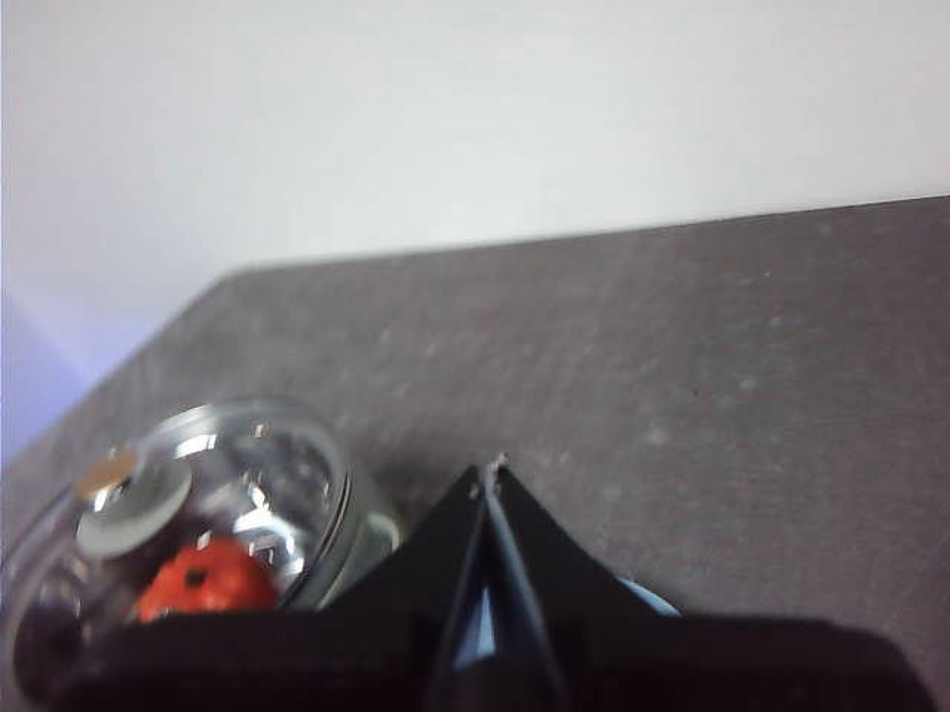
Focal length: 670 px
Please say distance from gripper finger tip until the orange pumpkin. Give it in centimeters. -> 34.2 cm
